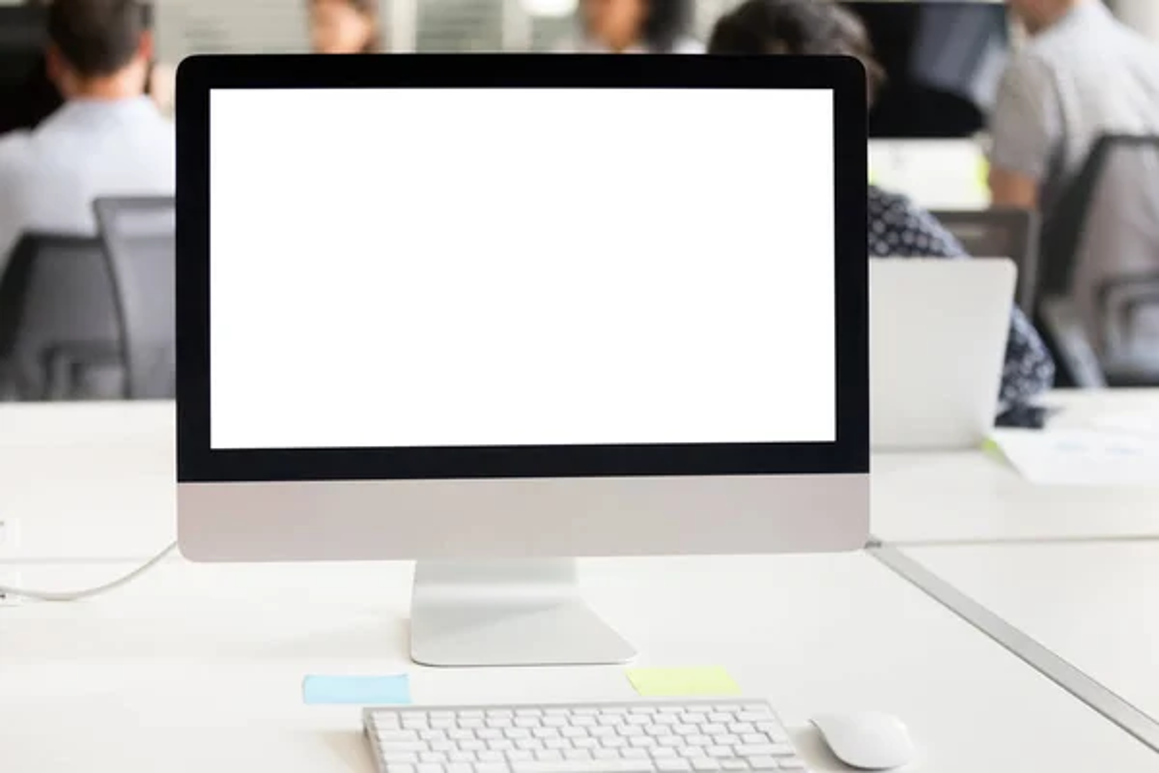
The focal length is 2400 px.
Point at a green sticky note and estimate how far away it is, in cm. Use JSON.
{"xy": [682, 683], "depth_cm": 174.3}
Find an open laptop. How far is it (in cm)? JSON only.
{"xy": [937, 350], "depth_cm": 247.1}
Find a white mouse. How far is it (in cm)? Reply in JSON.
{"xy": [866, 739], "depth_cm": 160.3}
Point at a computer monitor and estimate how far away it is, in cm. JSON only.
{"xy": [520, 323], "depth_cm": 177.7}
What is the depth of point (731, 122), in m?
1.788
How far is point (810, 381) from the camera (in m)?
1.799
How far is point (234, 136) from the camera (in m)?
1.756
